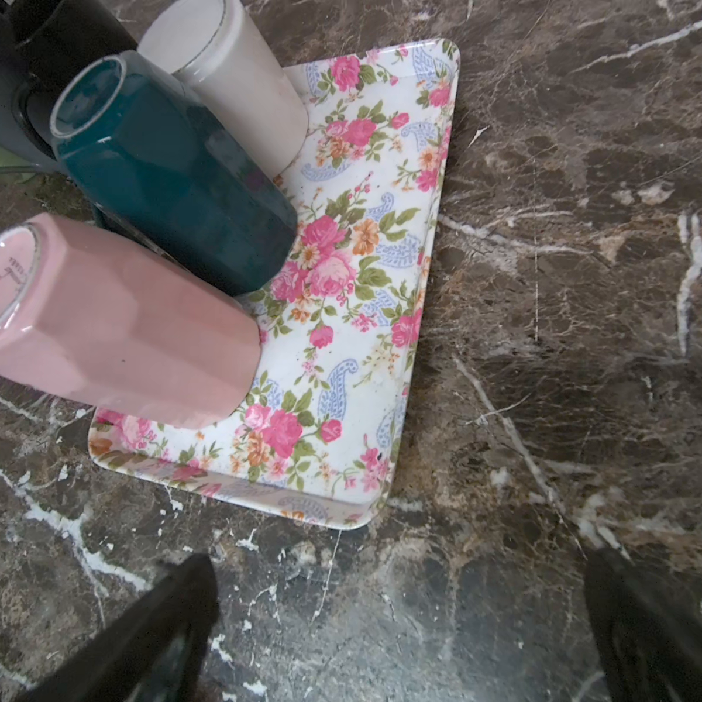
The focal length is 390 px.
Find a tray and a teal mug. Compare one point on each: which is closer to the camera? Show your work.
Tray: at (300, 457), depth: about 21.9 cm
Teal mug: at (148, 152), depth: about 18.3 cm
Depths: 18.3 < 21.9
Closer: teal mug
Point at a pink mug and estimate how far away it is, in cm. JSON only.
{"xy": [85, 317], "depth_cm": 16.0}
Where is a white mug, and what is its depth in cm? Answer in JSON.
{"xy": [202, 40], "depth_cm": 22.9}
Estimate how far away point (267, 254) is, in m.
0.250
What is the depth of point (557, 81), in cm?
24.7
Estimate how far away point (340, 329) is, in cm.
23.6
